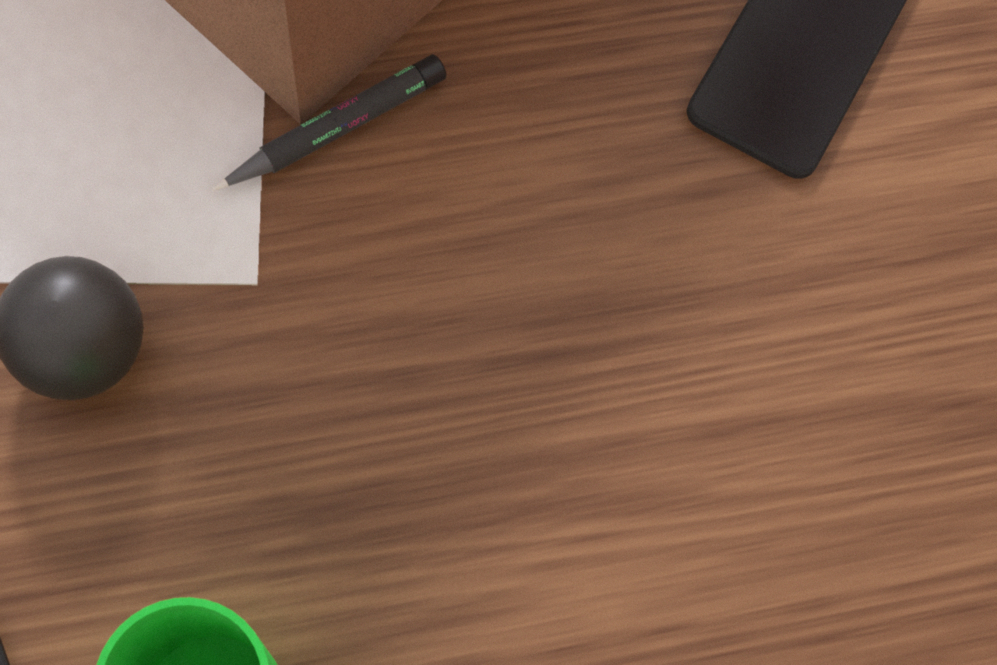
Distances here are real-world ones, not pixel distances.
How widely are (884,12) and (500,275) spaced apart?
0.844 feet

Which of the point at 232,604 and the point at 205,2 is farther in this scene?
the point at 205,2

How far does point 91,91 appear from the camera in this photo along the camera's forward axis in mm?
760

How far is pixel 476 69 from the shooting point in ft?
2.562

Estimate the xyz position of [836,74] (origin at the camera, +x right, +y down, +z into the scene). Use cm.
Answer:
(17.9, -13.7, 78.5)

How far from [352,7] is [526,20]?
0.120m

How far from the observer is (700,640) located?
0.694 meters

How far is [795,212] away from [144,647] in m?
0.387

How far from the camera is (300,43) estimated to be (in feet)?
2.268

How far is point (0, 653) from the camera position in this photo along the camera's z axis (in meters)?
0.664

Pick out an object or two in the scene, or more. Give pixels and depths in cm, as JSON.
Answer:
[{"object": "marker", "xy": [339, 120], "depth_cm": 74.8}]

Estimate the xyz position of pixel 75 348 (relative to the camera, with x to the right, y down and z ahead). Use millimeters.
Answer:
(-187, 7, 657)

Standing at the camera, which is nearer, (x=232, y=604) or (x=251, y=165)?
(x=232, y=604)

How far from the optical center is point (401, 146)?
76.4 cm

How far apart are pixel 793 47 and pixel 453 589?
0.338 meters

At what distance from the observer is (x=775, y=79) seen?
30.77 inches

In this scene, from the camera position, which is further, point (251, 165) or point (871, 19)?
point (871, 19)

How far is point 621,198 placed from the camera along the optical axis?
76.3cm
